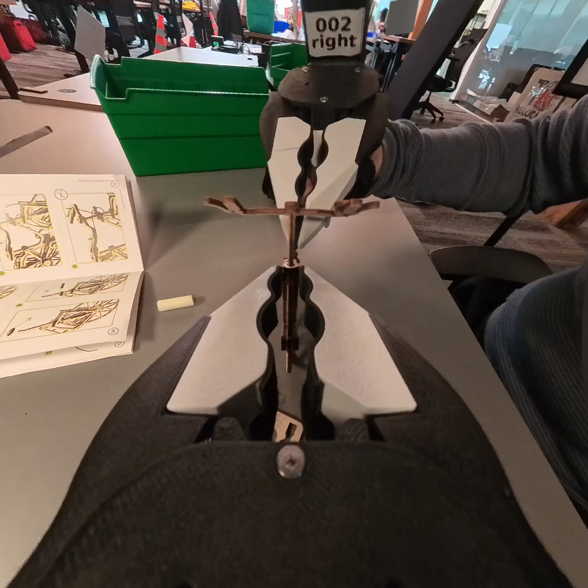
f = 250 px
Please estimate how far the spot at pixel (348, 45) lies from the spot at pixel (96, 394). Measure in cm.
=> 29.8 cm
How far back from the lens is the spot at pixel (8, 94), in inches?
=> 96.6 in
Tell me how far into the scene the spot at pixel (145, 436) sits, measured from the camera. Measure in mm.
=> 58 mm
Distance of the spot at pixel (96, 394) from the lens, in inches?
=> 6.4 in
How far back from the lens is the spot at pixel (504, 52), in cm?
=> 402.9 cm
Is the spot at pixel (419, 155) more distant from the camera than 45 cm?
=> no
